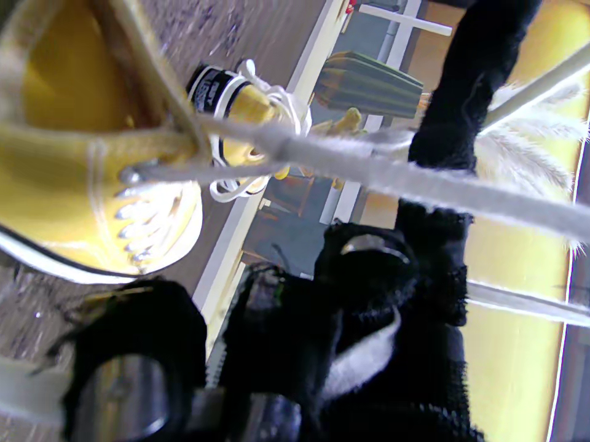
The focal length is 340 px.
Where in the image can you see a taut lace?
[437,183]

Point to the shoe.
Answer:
(51, 183)

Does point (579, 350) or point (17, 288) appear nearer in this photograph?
point (17, 288)

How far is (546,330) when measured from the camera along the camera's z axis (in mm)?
503

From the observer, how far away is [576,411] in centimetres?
48.2

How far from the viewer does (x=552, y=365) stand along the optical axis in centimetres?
49.2

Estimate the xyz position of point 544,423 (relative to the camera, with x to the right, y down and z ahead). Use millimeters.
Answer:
(355, 289, 475)

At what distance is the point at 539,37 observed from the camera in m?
0.642

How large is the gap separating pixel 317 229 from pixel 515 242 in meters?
0.313

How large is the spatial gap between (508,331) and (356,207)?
0.954 feet

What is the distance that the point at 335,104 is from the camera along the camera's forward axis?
592 millimetres

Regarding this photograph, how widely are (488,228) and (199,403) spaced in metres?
0.569

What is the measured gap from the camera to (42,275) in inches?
6.60

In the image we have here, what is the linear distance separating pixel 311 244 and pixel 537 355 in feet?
1.209

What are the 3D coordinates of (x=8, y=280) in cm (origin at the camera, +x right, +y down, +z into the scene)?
(-12.9, 2.7, 14.7)

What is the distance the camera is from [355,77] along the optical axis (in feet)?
1.987

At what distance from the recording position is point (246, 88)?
249mm

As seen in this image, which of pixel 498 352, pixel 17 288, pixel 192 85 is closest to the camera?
pixel 17 288

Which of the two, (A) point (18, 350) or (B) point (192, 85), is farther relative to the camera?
(B) point (192, 85)
